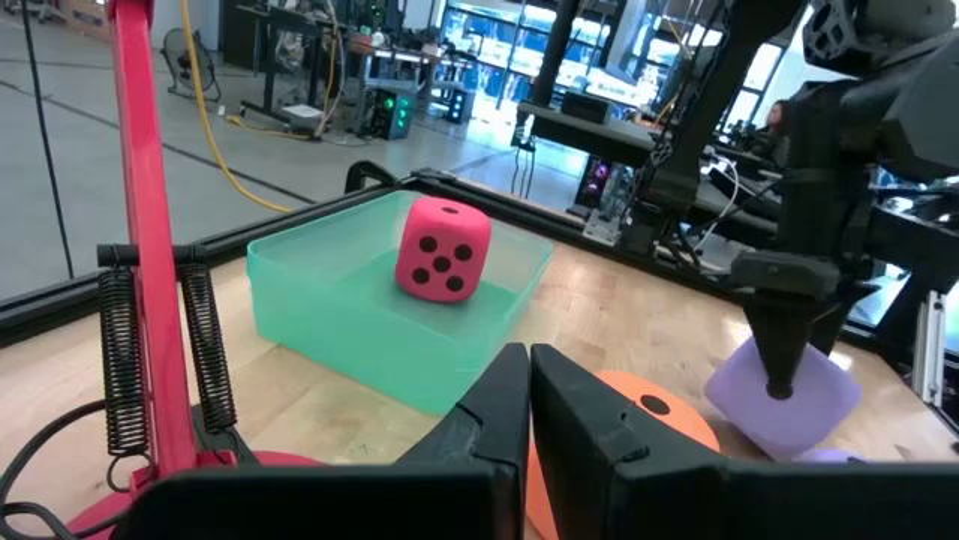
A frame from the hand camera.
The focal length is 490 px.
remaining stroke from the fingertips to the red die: 13.0 inches
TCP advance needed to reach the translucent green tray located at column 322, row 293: 7.9 inches
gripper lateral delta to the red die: 1.9 inches left
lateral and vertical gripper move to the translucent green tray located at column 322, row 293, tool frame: 4.6 inches left, then 2.6 inches down
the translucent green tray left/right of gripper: left
